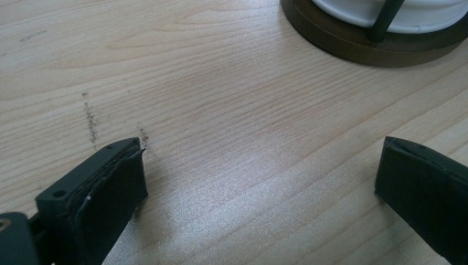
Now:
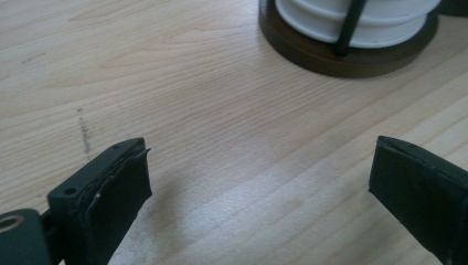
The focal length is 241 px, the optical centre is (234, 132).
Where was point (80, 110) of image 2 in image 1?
[84, 95]
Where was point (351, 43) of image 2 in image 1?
[390, 28]
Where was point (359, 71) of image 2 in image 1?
[395, 59]
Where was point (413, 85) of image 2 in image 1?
[453, 76]
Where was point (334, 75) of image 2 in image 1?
[366, 63]
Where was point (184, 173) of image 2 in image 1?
[202, 168]
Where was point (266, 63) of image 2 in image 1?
[290, 48]
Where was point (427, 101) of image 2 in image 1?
out of view
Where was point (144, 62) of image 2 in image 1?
[155, 43]
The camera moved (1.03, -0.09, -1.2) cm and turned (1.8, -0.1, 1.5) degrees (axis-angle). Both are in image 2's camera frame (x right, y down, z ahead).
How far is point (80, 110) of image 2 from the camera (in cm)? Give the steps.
Same point in image 1: (84, 95)
Lens distortion: small
With the camera's turn undone = (84, 95) rotated by (-1.8, 0.1, -1.5) degrees = (84, 107)
Disparity in x = 84 − 80 = 4 px, too small to triangulate
Depth by eye ≈ 13.0 cm
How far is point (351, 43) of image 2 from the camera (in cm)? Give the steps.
Same point in image 1: (390, 28)
Lens distortion: small
With the camera's turn undone = (390, 28) rotated by (-1.8, 0.1, -1.5) degrees = (386, 33)
Disparity in x = 386 − 351 = 35 px
Pixels from centre = 386 − 234 = 152 px
Depth = (focal length × move right − pixels from centre × move ahead) / disparity = (241 × 1.03 − 152 × (-1.2)) / 35 = (248.23 − (-182.4)) / 35 = 430.63 / 35 = 12.3 cm
